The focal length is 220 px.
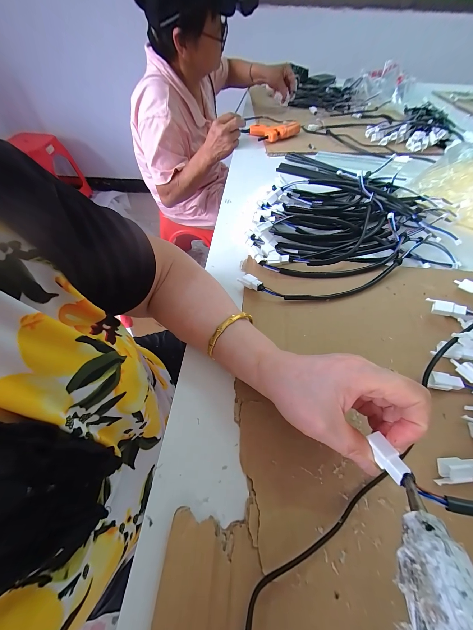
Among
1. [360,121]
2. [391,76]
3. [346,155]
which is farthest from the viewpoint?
[391,76]

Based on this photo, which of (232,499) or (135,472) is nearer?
(232,499)

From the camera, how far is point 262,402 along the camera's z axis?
8.94 inches

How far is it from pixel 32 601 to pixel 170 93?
93.0cm

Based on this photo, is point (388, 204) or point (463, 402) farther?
point (388, 204)

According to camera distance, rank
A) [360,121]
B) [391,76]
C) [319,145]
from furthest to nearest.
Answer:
[391,76]
[360,121]
[319,145]

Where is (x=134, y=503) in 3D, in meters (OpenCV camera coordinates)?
(-0.102, 0.189, 0.224)

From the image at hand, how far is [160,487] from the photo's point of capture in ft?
0.636

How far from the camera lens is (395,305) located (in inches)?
12.15

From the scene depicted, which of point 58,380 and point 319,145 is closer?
point 58,380

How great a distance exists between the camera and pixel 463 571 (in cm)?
9.6

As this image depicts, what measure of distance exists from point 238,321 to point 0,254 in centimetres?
17.1

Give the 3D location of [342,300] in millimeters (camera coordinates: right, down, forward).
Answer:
(144, -20, 305)

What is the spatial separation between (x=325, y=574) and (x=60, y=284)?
0.277 metres

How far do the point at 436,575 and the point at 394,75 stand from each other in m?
1.531

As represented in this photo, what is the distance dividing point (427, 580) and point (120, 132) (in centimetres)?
141.8

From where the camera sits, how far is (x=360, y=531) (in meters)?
0.175

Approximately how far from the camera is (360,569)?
0.162m

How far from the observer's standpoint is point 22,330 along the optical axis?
0.136 metres

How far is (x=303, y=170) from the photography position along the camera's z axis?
1.767 feet

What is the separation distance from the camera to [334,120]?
0.785m

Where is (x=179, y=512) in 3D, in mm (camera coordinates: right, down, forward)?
(-44, 154, 175)

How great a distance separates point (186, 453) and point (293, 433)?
101 mm
